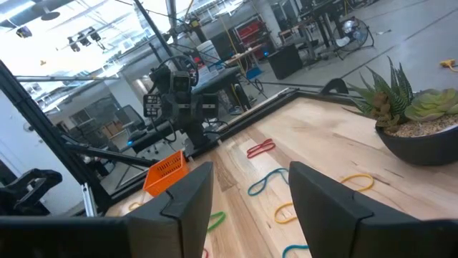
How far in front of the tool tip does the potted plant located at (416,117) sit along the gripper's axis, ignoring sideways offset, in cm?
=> 17.4 cm
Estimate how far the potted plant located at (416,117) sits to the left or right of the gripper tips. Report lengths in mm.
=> 216 mm to the right
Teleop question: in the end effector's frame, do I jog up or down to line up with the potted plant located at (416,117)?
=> down
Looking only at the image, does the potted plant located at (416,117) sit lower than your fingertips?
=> no
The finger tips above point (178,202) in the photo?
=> yes
